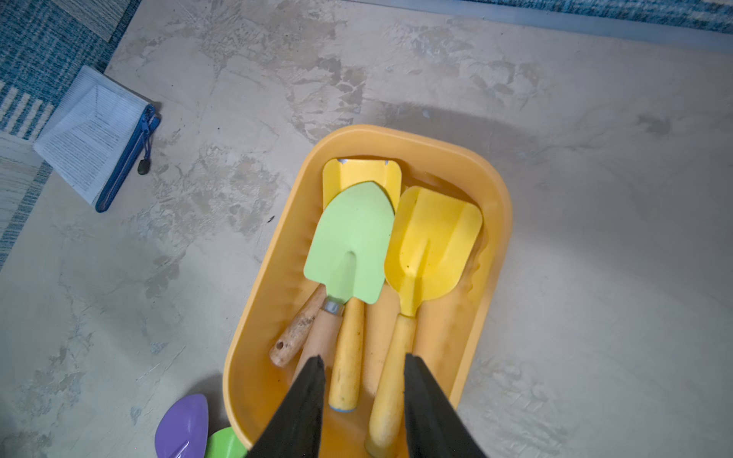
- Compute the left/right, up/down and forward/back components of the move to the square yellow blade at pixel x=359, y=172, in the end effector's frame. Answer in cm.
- 0.4 centimeters to the left / 2.3 centimeters up / 17.0 centimeters forward
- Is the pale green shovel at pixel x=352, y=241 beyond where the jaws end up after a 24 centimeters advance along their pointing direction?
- no
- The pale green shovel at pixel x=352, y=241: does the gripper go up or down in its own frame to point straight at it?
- down
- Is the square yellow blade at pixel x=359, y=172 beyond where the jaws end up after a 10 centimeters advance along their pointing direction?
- yes
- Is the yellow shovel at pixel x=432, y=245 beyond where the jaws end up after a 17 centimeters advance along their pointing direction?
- no
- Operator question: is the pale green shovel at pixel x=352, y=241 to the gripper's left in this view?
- yes
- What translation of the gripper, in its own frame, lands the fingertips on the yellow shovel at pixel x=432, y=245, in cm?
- 6.0 centimeters to the right / 2.6 centimeters down / 13.3 centimeters forward
